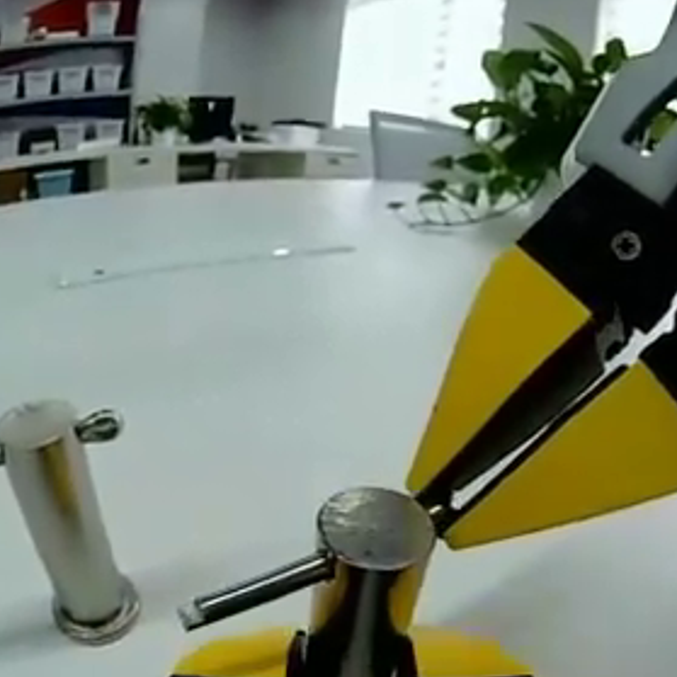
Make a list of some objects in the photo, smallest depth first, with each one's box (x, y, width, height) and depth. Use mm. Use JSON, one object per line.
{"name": "green potted plant", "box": [420, 24, 208, 180], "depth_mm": 654}
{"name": "gray office chair", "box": [369, 112, 104, 70], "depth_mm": 1269}
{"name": "green potted plant", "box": [136, 97, 53, 49], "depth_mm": 2696}
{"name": "black computer monitor", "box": [189, 97, 46, 46], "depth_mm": 3100}
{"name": "white storage bin", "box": [87, 0, 34, 36], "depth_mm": 3411}
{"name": "white storage bin", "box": [56, 66, 34, 29], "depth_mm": 3535}
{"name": "white storage bin", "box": [56, 121, 31, 29], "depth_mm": 3764}
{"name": "white storage bin", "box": [92, 119, 34, 27], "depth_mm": 3939}

